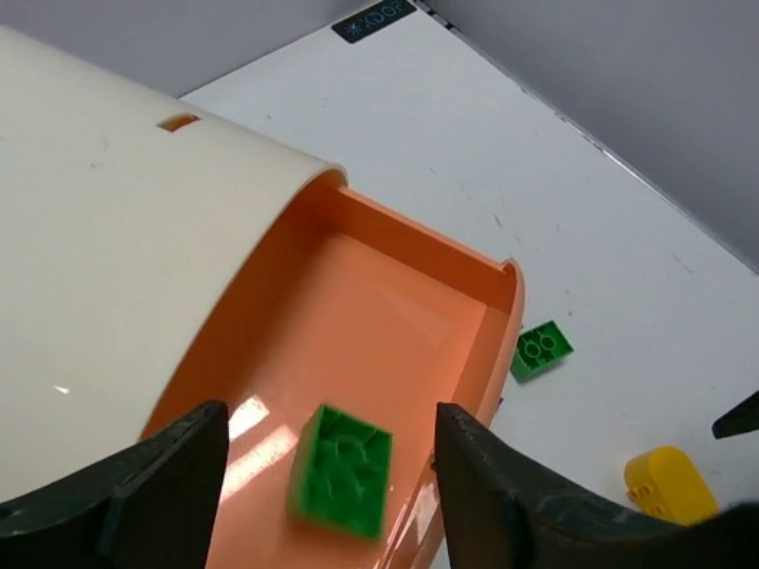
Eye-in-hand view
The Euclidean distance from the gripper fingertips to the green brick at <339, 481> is six centimetres.
